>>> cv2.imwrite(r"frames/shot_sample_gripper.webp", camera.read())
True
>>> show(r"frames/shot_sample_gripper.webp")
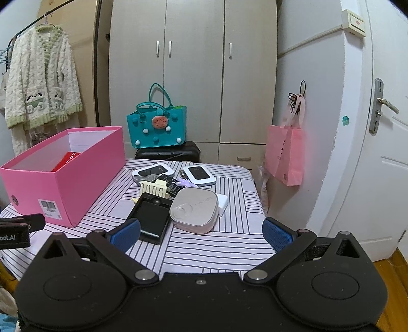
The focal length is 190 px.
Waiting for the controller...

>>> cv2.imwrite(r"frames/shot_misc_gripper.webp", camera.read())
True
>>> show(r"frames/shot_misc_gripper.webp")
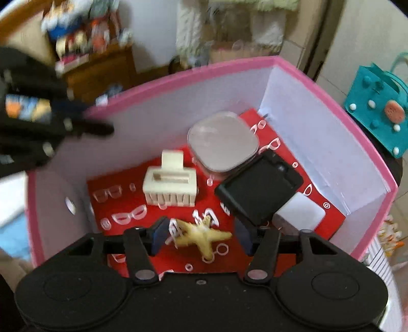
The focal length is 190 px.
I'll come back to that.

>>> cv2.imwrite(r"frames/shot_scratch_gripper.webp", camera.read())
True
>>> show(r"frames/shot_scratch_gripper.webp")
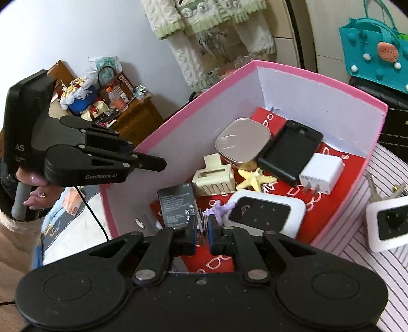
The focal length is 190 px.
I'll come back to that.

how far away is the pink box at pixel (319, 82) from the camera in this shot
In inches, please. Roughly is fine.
7

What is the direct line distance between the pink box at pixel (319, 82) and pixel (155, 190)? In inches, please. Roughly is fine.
11

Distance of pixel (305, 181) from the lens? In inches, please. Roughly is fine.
8

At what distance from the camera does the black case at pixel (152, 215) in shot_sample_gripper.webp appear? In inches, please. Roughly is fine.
12

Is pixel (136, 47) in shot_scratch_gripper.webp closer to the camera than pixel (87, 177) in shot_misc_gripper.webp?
no

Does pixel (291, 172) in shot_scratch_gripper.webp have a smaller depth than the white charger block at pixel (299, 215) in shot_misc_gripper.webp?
no

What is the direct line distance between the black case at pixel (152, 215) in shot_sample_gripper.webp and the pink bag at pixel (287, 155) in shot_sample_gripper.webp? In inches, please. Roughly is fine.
28

